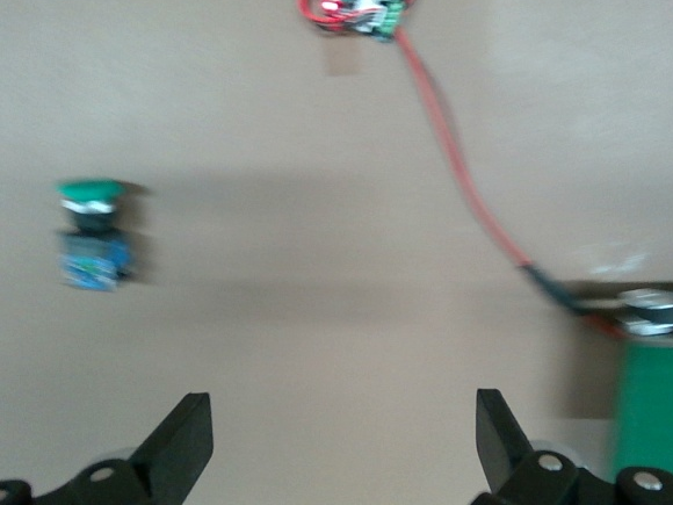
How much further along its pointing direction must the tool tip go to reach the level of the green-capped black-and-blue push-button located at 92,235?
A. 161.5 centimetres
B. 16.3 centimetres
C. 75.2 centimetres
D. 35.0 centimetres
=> B
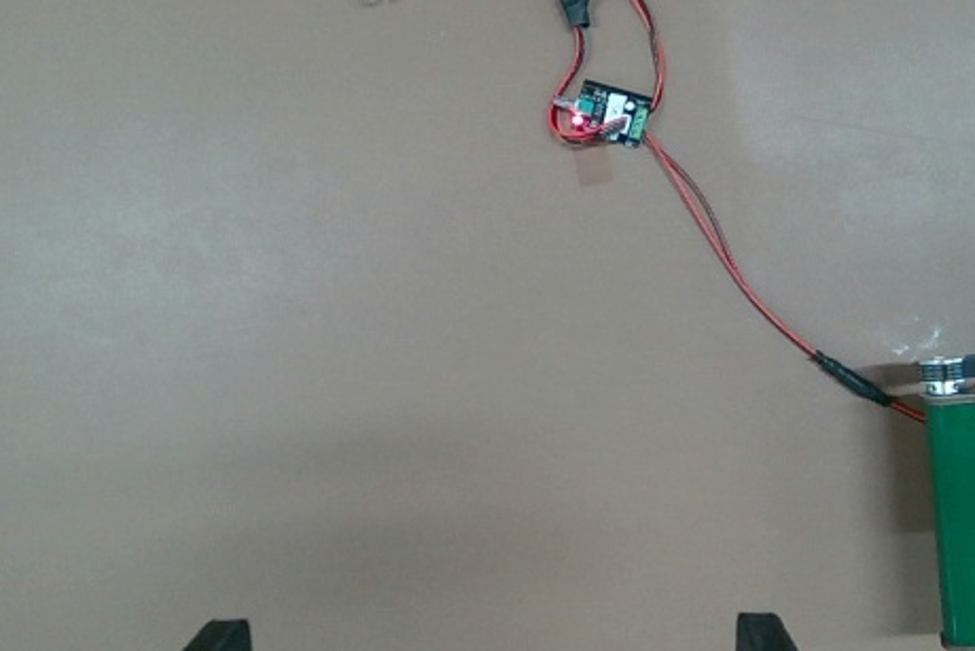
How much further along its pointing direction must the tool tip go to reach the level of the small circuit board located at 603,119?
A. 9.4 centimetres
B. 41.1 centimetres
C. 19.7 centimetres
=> B
